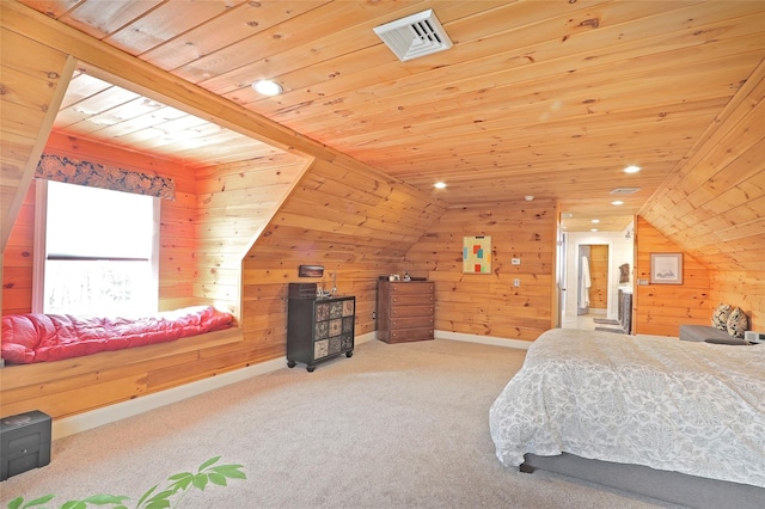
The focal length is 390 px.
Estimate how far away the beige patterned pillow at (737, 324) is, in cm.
467.2
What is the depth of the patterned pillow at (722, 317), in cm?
514.6
